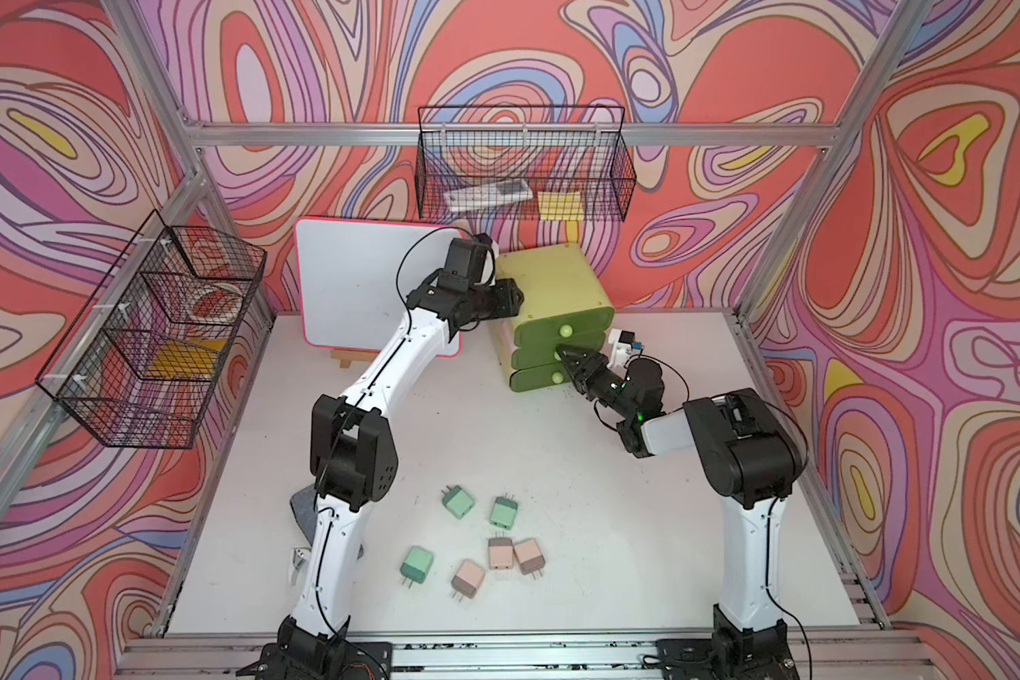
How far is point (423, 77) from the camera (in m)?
0.86
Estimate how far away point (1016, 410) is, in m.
0.61
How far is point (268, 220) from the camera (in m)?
1.06
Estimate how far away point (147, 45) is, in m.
0.79
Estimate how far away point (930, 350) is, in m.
0.74
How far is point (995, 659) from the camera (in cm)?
65.7
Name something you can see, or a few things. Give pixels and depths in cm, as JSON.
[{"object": "grey remote in back basket", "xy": [488, 195], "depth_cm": 90.5}, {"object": "yellow item in left basket", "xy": [172, 359], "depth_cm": 72.7}, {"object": "yellow sponge in back basket", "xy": [570, 204], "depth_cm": 92.7}]
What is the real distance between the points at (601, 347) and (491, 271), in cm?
34.8
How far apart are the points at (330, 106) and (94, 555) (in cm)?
80.7
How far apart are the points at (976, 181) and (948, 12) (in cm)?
26.4
